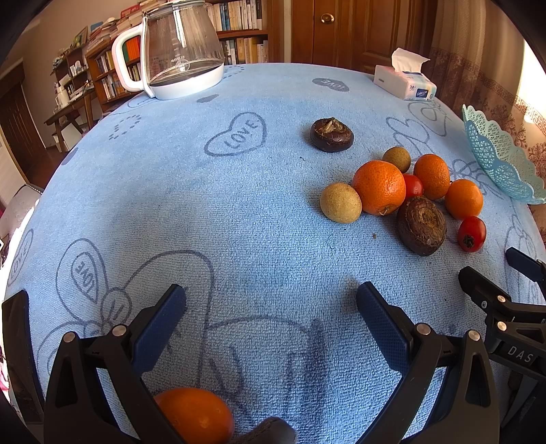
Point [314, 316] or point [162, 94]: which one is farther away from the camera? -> Point [162, 94]
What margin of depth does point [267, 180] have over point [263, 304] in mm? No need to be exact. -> 52 millimeters
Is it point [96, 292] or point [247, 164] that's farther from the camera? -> Point [247, 164]
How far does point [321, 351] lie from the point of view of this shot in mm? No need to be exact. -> 89 millimeters
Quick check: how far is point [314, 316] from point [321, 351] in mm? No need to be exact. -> 19 millimeters
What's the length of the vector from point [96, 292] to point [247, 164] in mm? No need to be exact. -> 154 millimeters
